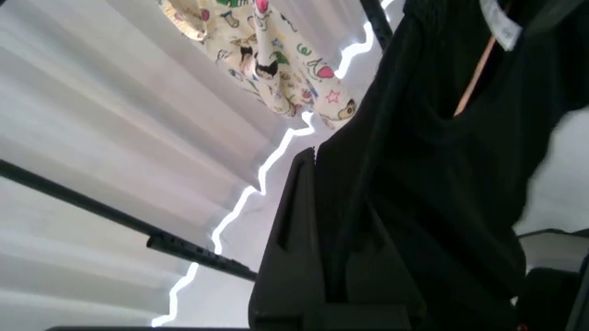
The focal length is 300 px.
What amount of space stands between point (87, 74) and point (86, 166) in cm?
31.8

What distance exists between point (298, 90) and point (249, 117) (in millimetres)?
812

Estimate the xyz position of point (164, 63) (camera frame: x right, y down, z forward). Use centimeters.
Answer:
(-45.8, -37.0, 107.7)

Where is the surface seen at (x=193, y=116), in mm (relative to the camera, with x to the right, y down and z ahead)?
(-402, -207, 1236)

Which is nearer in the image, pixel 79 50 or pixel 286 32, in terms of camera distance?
pixel 286 32

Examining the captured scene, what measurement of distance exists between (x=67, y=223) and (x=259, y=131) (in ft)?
2.84

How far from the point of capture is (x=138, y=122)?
1.10 m

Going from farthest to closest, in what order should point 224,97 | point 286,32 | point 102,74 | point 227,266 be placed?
point 224,97
point 102,74
point 227,266
point 286,32

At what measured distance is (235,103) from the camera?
134.7cm

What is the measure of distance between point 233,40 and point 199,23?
63 mm

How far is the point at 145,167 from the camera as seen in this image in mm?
1184

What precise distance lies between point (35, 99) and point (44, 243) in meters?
0.49

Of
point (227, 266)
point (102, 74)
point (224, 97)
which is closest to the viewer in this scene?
point (227, 266)

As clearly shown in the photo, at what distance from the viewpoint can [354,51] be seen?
63.77 inches

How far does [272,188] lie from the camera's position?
4.931 ft

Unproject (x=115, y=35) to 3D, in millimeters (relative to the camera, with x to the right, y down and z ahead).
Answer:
(-558, -417, 944)

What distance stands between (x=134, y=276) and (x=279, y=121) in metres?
0.98

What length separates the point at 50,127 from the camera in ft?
3.04

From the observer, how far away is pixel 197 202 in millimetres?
1418

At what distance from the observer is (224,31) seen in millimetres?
517

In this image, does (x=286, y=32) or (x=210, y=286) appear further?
(x=210, y=286)

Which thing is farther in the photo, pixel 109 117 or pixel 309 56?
pixel 109 117

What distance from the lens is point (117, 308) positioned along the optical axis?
1.31 m
